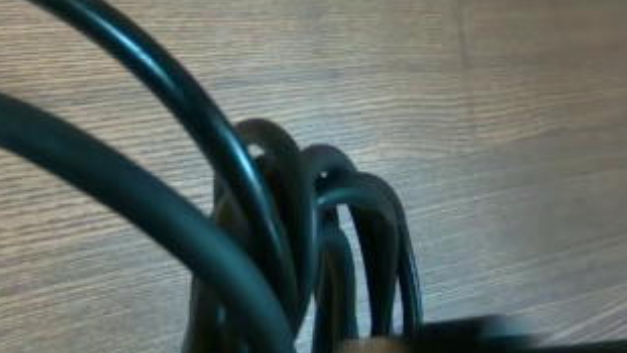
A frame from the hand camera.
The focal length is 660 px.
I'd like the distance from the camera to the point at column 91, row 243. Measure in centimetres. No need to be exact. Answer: 25 cm.
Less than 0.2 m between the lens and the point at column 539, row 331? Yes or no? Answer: No.
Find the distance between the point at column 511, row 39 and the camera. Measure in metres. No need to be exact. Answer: 0.41 m.
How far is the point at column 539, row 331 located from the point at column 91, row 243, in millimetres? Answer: 277 mm.
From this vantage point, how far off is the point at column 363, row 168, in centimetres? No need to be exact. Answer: 34 cm.
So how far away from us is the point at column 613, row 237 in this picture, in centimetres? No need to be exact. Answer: 46 cm.
